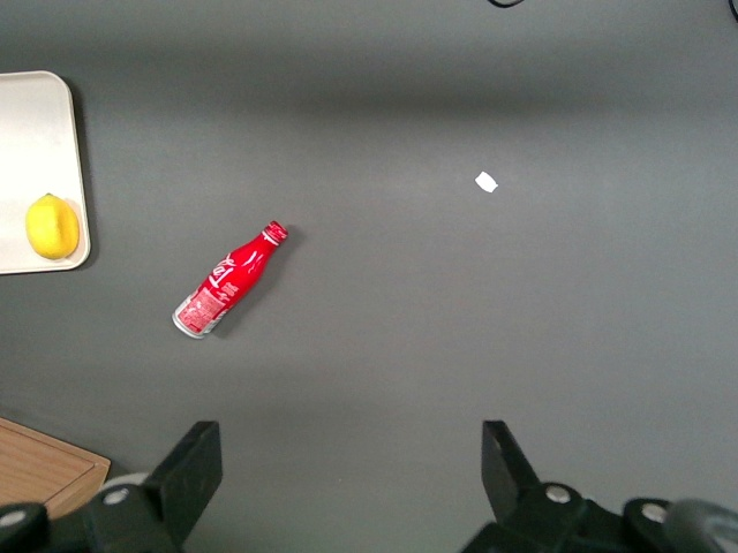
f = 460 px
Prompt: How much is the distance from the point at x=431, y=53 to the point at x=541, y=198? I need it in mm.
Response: About 227 mm.

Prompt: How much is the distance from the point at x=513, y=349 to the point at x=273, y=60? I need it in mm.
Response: About 478 mm.

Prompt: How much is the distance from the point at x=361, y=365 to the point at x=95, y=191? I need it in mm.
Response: About 405 mm.

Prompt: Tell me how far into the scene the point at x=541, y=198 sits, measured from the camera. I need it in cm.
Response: About 58.3 cm.

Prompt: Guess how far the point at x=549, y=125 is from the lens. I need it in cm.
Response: About 57.3 cm.

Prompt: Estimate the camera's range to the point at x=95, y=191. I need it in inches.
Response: About 22.9 in.

